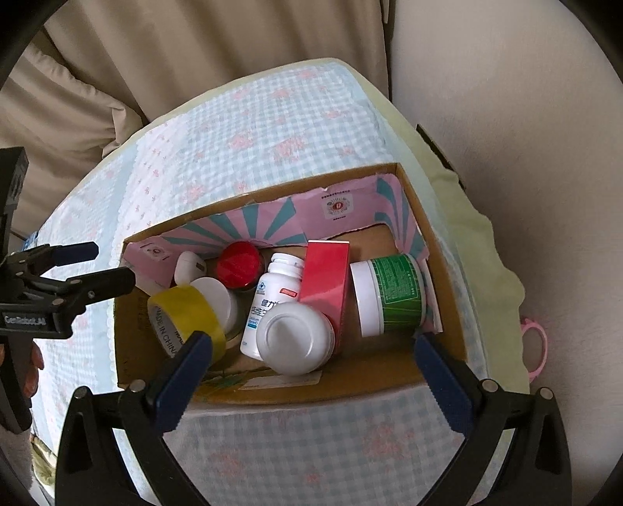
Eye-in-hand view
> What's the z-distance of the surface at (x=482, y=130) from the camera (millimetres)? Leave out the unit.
313
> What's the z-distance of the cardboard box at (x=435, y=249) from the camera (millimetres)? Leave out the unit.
149
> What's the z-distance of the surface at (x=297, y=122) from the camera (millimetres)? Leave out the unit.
352
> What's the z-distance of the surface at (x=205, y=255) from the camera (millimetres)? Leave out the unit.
267
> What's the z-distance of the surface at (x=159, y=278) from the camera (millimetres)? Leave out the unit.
263
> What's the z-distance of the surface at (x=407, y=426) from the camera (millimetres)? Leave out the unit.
185
